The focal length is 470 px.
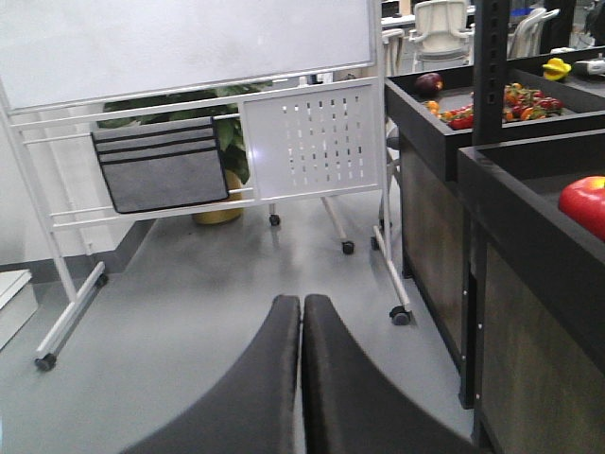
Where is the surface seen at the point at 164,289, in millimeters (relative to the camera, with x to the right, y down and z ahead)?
(-579, 330, 2002)

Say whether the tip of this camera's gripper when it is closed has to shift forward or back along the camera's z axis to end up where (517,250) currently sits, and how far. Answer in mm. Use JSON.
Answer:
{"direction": "forward", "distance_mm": 563}

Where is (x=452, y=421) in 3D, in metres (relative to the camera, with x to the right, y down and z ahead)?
(0.387, 0.534, 1.206)

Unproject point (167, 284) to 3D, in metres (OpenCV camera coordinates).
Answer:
(-0.578, 0.312, 2.040)

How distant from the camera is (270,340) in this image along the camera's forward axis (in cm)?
9.2

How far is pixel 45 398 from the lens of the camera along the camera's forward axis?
1.488 meters

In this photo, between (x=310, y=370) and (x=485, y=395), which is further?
(x=485, y=395)

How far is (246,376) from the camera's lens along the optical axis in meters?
0.079

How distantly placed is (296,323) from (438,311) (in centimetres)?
142.3

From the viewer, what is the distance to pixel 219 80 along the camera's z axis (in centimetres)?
150.0

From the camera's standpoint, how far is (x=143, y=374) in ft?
5.036

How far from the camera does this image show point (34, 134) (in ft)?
5.947

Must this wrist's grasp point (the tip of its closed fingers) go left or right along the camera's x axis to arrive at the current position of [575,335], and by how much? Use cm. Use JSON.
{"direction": "right", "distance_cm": 34.6}

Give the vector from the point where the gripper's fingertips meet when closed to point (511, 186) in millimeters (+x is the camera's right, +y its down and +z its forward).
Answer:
(308, -68, 567)

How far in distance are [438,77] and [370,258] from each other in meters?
0.808

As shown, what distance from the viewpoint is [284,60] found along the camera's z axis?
1481 mm

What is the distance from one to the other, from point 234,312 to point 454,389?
0.831 metres

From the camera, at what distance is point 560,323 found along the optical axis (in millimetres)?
645

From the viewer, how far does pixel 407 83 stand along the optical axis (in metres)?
1.601

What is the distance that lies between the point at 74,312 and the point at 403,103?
1.454 meters

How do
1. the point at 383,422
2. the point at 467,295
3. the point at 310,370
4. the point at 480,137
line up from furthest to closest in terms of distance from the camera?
the point at 467,295 > the point at 480,137 > the point at 310,370 > the point at 383,422

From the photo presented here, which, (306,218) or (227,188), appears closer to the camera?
(227,188)

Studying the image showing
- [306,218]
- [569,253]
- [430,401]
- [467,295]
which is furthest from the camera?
[306,218]

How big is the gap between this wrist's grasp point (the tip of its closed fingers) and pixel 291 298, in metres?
0.013

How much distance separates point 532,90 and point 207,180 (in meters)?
1.053

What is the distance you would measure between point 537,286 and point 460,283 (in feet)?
1.719

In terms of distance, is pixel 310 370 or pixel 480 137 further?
pixel 480 137
